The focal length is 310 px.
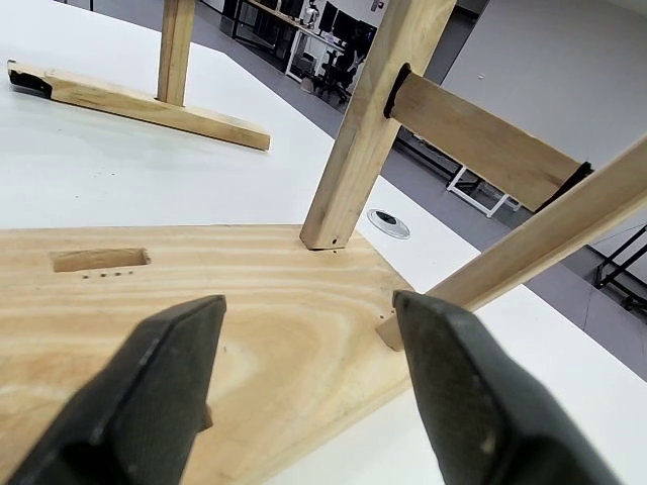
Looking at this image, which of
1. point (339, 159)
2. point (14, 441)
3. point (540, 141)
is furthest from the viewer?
point (339, 159)

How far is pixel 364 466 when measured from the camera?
14.4cm

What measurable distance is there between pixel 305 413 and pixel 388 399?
5.2 cm

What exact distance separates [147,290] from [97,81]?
0.269 meters

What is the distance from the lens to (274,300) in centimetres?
18.2

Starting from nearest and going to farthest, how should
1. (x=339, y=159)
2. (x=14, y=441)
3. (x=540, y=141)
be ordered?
(x=14, y=441), (x=540, y=141), (x=339, y=159)

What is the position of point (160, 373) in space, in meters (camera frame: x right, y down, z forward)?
(-0.033, 0.022, 0.062)

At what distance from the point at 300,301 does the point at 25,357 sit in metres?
0.126

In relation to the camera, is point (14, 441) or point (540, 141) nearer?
point (14, 441)

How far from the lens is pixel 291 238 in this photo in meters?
0.238

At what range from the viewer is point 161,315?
73 millimetres

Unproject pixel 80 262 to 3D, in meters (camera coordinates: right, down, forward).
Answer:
(-0.122, 0.000, 0.155)

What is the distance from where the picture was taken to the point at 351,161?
7.98 inches

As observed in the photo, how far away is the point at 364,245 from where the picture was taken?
272 millimetres

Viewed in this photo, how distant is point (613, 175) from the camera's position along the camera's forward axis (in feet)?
0.371

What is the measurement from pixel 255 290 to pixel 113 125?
0.237 meters

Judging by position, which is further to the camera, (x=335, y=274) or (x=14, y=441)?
(x=335, y=274)

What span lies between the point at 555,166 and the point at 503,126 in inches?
1.26

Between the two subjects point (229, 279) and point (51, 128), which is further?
point (51, 128)

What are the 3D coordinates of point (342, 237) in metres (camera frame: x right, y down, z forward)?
(0.016, -0.020, 0.245)

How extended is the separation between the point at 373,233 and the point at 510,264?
20.3 cm

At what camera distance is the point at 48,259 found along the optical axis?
14.8cm

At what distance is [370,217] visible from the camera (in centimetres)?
36.7
